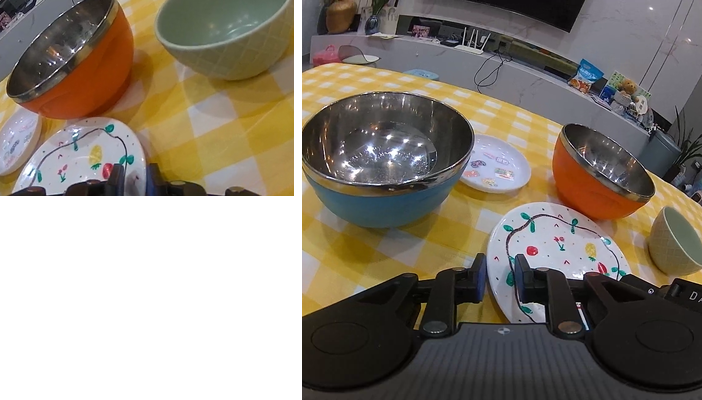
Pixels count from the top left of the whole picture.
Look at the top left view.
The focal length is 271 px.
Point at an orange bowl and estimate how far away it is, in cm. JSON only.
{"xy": [83, 66], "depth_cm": 17.8}
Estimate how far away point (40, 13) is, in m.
1.51
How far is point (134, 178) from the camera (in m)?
0.14
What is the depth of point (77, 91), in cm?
19.1
